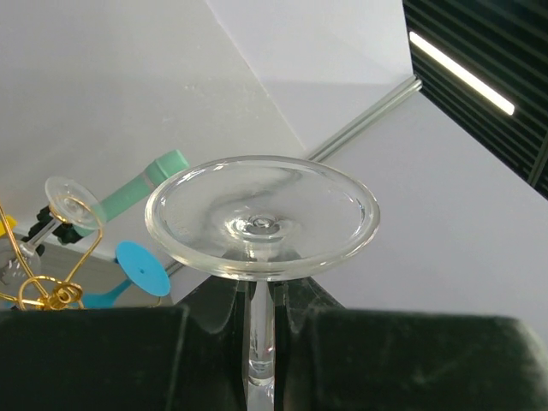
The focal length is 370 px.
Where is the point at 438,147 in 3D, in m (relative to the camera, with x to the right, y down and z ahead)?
(0.423, -0.148, 0.955)

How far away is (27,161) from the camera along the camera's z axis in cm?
66.8

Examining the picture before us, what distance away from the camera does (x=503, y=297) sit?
2.562 ft

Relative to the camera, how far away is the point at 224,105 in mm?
799

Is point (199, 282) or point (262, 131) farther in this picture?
point (199, 282)

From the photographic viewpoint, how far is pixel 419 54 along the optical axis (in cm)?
323.5

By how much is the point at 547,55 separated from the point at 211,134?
2.402 m

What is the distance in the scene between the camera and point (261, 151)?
0.963 m

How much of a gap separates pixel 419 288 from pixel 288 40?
61.7cm

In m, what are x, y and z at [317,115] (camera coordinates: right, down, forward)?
(0.113, -0.236, 0.969)

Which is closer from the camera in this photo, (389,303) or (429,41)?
(389,303)

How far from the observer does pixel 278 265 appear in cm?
9.3

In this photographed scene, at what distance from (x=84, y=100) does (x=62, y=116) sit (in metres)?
0.049

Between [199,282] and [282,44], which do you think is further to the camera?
[199,282]

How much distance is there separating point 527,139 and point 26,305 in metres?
3.278

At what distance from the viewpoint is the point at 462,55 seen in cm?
285.7

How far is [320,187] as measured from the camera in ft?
0.397
